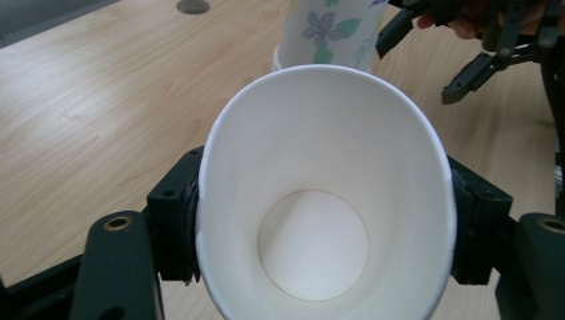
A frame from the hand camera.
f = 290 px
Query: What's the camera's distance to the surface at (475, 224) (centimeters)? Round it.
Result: 7
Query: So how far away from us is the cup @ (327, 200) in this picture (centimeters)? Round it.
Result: 13
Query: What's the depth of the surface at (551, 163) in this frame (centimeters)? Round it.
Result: 33
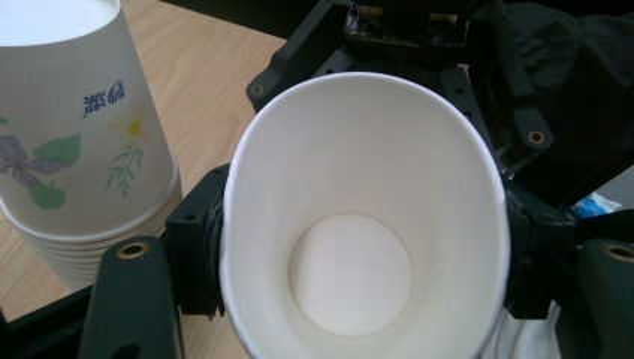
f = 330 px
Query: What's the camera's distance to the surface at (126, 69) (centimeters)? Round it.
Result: 11
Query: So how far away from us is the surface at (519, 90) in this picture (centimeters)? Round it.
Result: 12
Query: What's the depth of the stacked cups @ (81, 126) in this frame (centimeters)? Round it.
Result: 10
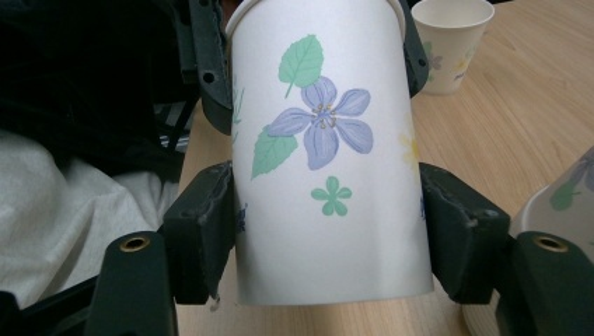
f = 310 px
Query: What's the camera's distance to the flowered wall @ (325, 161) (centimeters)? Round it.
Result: 7
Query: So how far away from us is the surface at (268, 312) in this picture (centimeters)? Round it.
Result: 21
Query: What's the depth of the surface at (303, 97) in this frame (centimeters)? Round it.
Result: 8
